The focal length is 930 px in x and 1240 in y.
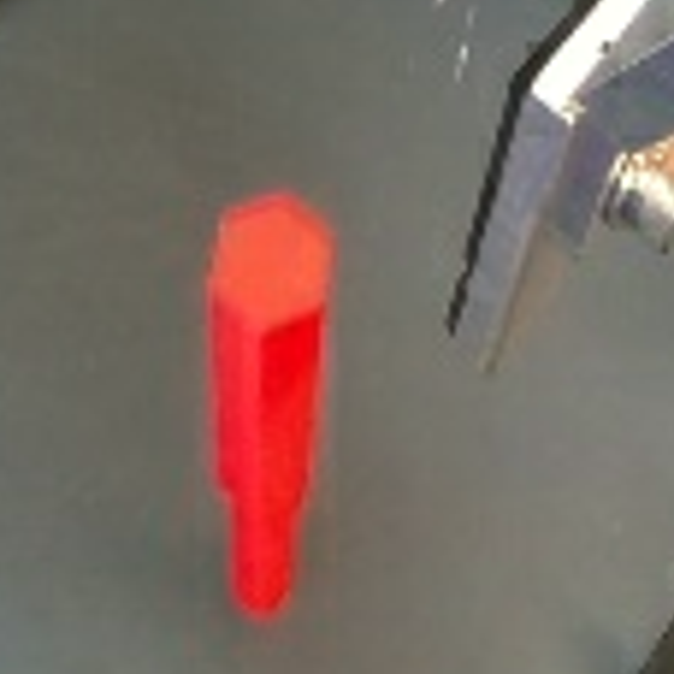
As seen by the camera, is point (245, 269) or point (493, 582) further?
point (493, 582)

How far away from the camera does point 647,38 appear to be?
104 mm

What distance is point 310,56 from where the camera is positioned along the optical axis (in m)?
0.331

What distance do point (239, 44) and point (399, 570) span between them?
158 millimetres

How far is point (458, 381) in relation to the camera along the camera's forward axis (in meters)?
0.275

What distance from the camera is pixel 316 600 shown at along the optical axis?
0.793 ft

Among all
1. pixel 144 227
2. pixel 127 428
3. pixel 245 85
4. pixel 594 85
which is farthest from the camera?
pixel 245 85

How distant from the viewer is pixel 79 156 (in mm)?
301

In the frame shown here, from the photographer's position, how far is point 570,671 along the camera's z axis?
0.241 m

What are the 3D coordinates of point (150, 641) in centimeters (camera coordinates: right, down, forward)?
(-4.7, 5.8, 23.2)

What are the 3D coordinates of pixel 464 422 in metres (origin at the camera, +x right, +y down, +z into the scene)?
(0.035, 0.018, 0.269)

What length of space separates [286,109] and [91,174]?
0.227 ft

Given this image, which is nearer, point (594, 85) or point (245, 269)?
point (594, 85)

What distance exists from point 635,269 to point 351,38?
115 mm

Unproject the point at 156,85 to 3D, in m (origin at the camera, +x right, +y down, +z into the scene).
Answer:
(-0.063, -0.066, 0.318)

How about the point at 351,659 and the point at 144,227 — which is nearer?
the point at 351,659

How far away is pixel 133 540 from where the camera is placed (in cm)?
24.3

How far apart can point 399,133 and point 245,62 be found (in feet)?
0.191

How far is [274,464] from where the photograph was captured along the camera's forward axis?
186mm

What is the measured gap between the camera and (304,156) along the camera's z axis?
1.014 feet

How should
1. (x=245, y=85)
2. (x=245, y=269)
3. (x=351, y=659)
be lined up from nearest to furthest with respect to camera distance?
(x=245, y=269) < (x=351, y=659) < (x=245, y=85)

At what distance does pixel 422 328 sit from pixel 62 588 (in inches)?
4.68

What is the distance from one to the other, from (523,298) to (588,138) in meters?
0.024
